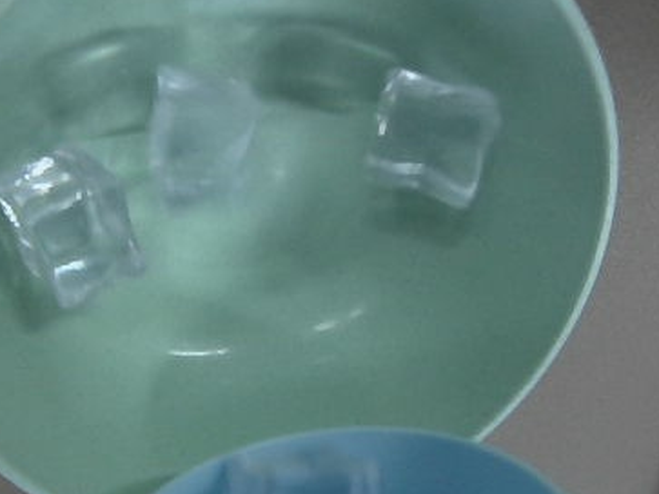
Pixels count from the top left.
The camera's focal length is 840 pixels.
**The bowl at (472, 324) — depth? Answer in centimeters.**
The bowl at (472, 324) sits about 21.0 cm away.

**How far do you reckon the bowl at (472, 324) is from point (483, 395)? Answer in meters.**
0.017 m

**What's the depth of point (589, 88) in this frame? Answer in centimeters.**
Around 18.0 cm.

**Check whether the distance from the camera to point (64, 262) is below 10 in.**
yes

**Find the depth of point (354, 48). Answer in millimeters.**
It's roughly 191 mm from the lens.

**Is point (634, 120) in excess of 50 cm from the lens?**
no

